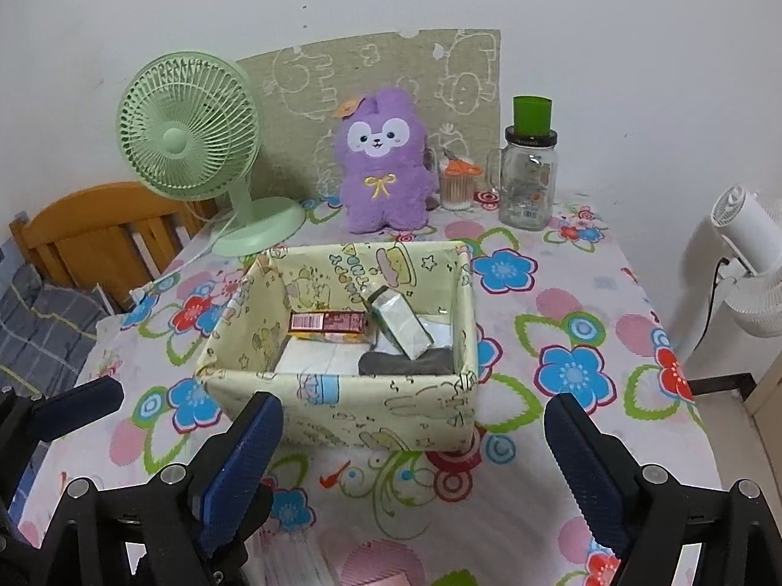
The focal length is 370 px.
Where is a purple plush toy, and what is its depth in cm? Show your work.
Location: (383, 162)
Opposite edges: (340, 166), (424, 156)
Apparent span = √((424 − 340)² + (166 − 156)²) = 85 px
True span ≈ 12.3 cm
Distance from the camera = focal length × true span / apparent span = 370 × 12.3 / 85 = 53.5 cm
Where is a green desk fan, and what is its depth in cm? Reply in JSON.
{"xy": [193, 150], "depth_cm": 37.5}
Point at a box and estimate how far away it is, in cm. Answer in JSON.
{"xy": [356, 409], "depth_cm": 22.9}
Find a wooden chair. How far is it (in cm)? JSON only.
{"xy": [97, 234], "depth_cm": 69.0}
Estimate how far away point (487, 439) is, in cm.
27.8
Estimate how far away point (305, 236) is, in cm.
55.0
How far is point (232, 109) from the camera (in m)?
0.369
